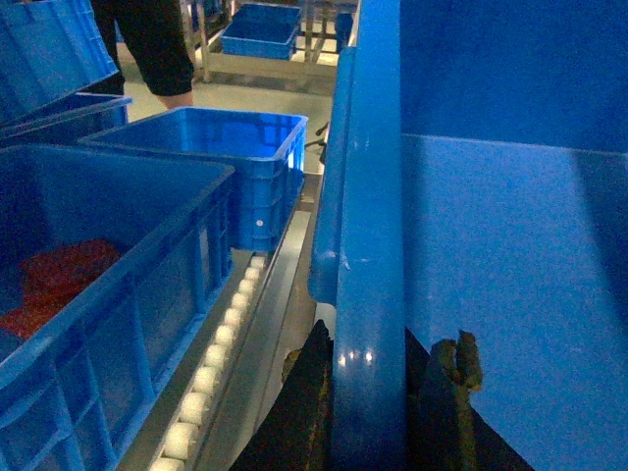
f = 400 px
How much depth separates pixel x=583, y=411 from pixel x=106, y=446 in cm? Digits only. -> 8.0
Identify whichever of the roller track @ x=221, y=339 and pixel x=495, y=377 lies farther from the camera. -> roller track @ x=221, y=339
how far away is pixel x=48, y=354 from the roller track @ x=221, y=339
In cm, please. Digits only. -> 26.3
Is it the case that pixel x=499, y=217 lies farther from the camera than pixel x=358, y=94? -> Yes
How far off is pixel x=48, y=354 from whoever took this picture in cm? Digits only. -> 23.1
